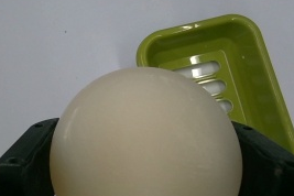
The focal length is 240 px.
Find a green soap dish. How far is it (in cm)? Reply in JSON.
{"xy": [262, 54], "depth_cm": 17.0}
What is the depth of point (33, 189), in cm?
7.1
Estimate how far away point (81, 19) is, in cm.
22.2
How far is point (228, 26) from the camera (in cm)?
18.0
